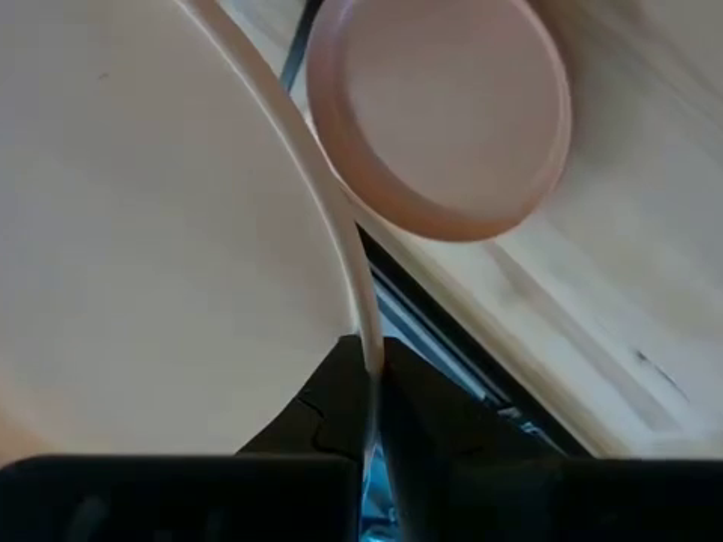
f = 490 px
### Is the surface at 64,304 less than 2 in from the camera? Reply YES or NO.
NO

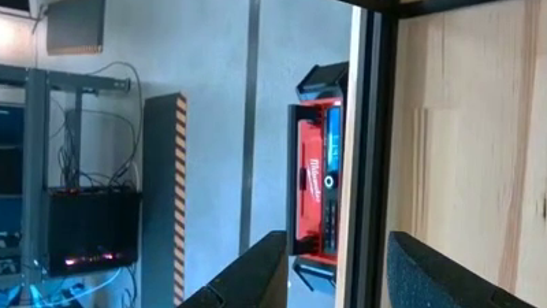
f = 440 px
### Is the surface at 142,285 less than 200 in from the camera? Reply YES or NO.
YES

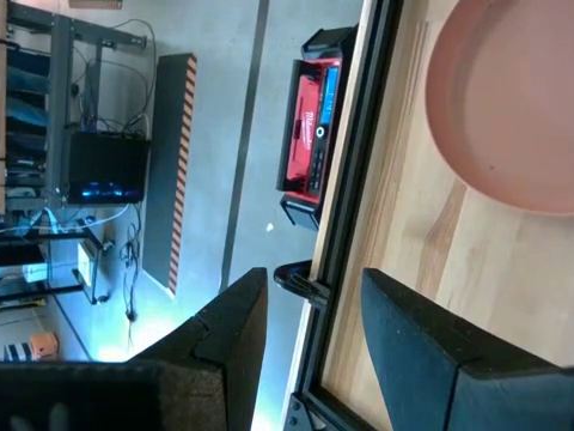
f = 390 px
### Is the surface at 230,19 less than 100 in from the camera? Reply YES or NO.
YES

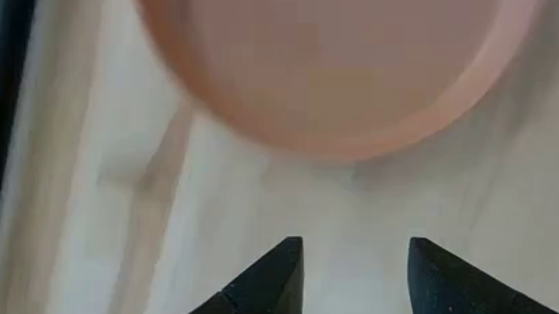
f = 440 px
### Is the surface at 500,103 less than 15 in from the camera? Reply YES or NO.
YES

